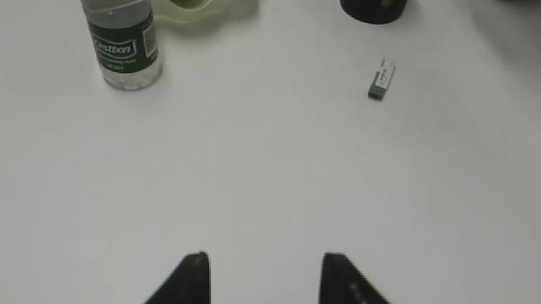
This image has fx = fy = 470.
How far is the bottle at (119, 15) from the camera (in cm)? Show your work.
Actual span ≈ 5.9 cm
Opposite edges: (86, 22), (152, 9)
Span in pixels = √((152 - 86)² + (22 - 9)²) = 67 px
Distance = focal length × actual span / span in pixels = 470 × 5.9 / 67 = 41.4 cm
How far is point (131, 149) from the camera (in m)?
0.44
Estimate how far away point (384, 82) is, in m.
0.51
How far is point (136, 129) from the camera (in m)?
0.46
